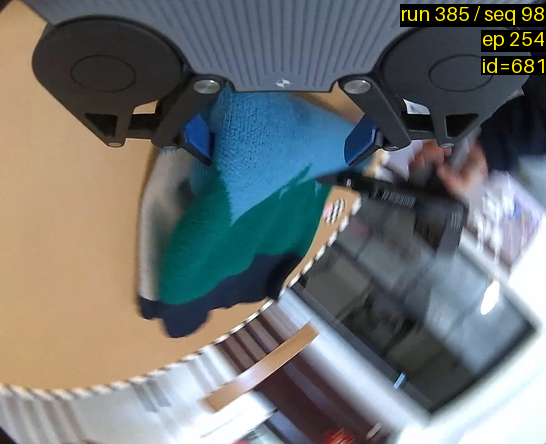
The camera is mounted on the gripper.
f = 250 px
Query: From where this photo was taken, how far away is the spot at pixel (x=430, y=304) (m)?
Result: Approximately 2.33 meters.
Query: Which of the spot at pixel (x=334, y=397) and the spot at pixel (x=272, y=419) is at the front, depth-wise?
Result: I'd say the spot at pixel (x=272, y=419).
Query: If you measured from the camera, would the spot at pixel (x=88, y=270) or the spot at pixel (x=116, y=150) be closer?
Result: The spot at pixel (x=116, y=150) is closer.
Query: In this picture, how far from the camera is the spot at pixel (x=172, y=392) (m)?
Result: Estimated at 0.81 meters.
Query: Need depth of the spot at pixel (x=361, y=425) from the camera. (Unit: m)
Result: The camera is 1.52 meters from the spot at pixel (x=361, y=425).
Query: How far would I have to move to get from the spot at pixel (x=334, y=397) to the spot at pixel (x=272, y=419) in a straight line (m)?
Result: Close to 0.64 meters.
